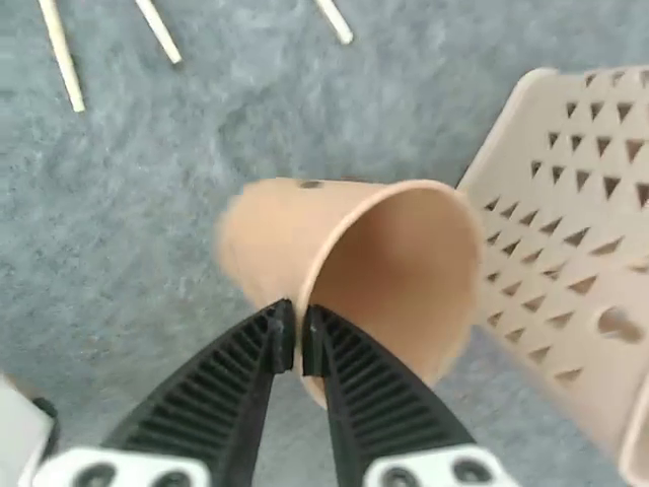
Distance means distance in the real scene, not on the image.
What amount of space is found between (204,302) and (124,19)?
144 mm

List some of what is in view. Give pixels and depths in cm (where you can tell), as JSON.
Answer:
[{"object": "brown paper cup", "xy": [295, 228]}, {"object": "basket", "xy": [568, 194], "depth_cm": 19.9}]

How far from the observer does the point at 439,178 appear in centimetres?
26.9

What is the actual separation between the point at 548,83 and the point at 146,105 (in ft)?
0.675

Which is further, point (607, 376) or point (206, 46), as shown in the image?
point (206, 46)

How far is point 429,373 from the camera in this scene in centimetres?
17.5

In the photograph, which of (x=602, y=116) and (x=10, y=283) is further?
(x=10, y=283)

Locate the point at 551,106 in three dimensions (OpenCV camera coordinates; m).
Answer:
(0.110, -0.070, 0.233)

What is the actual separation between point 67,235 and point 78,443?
4.81 inches

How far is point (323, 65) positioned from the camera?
0.234 meters

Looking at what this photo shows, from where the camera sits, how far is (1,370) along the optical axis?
0.235 metres

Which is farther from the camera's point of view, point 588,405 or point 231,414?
point 588,405

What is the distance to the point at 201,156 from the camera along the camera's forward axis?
9.14 inches

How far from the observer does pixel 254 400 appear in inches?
3.84

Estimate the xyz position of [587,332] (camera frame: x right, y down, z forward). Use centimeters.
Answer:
(9.0, 3.2, 16.4)

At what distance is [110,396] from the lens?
10.07 inches

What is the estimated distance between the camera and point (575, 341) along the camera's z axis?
0.547 feet

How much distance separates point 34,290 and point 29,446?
0.244ft
